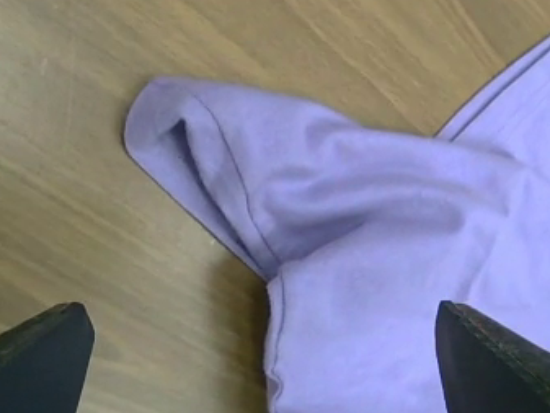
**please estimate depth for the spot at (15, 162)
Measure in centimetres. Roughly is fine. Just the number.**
21

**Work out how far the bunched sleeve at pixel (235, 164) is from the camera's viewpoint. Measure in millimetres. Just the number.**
231

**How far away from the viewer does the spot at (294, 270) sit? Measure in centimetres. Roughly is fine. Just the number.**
24

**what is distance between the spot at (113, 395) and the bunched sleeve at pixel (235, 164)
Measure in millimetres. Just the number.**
96

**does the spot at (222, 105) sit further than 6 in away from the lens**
Yep

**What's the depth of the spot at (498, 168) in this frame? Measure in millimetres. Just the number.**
293

